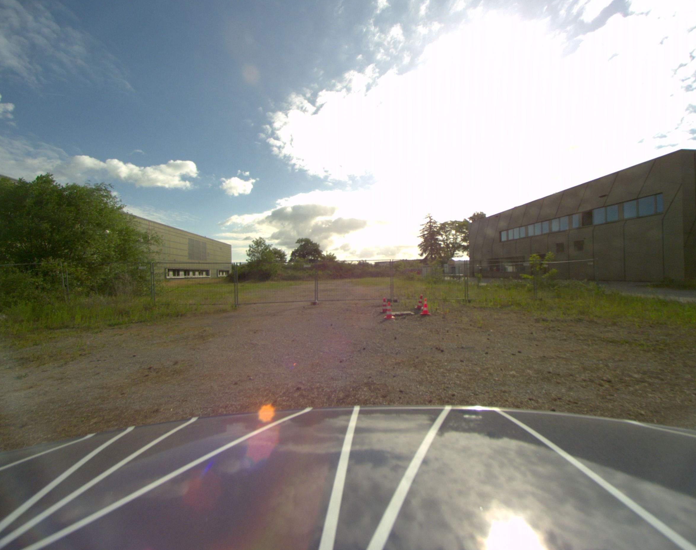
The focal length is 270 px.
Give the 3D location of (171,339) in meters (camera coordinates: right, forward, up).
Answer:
(-4.57, 7.24, -1.68)

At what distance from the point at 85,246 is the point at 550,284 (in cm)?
2475

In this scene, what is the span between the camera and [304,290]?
2340cm

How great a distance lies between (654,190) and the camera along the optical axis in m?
20.8

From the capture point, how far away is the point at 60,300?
1189 cm

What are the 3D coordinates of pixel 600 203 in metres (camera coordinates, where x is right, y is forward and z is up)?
(24.39, 25.13, 6.94)

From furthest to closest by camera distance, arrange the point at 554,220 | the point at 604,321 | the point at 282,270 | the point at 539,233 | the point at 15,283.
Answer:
1. the point at 282,270
2. the point at 539,233
3. the point at 554,220
4. the point at 15,283
5. the point at 604,321

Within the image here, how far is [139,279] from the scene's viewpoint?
1570 centimetres

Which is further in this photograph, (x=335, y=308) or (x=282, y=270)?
(x=282, y=270)

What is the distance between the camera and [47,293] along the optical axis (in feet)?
42.2

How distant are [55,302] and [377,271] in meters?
64.1

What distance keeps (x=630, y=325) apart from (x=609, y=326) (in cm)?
77

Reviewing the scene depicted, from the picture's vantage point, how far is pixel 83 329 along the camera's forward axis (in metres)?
8.62

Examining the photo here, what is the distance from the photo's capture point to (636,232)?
22.1 metres

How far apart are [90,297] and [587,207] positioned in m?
39.6

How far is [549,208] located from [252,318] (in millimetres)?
35778

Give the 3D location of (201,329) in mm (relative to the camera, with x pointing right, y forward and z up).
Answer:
(-4365, 8303, -1634)

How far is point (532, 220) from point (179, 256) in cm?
5826

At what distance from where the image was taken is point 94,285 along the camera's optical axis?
14317 millimetres

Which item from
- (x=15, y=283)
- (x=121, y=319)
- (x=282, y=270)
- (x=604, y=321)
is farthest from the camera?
(x=282, y=270)

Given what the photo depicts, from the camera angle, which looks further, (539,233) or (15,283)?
(539,233)

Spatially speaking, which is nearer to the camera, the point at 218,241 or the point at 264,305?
the point at 264,305

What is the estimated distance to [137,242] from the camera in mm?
17231
